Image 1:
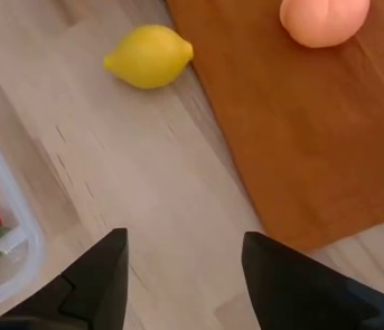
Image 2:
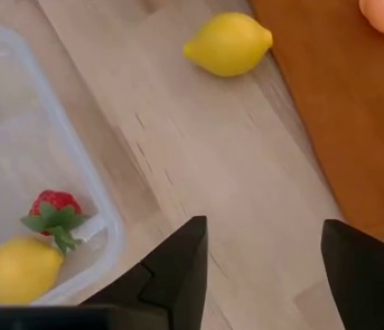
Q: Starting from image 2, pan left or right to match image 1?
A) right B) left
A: A
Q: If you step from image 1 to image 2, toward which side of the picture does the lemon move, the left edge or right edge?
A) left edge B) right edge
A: B
